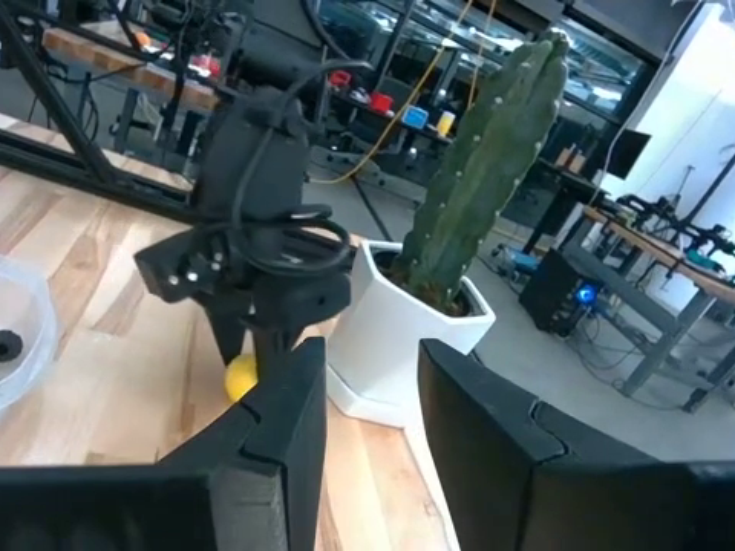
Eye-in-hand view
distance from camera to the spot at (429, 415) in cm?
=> 10 cm
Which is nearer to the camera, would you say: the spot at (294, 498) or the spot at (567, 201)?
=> The spot at (294, 498)
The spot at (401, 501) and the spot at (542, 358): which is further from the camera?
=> The spot at (542, 358)
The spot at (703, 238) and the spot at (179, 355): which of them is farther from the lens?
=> The spot at (703, 238)
